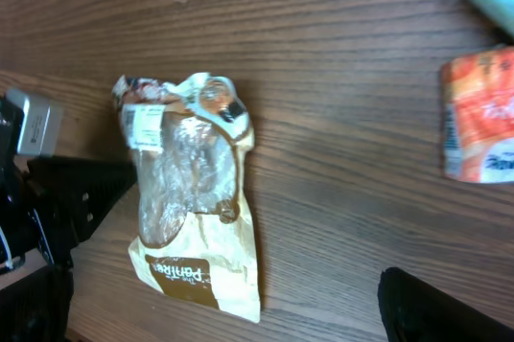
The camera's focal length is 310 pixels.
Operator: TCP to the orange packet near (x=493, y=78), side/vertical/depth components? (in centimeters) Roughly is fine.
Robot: Right: 15cm; up: 5cm; forward: 11cm
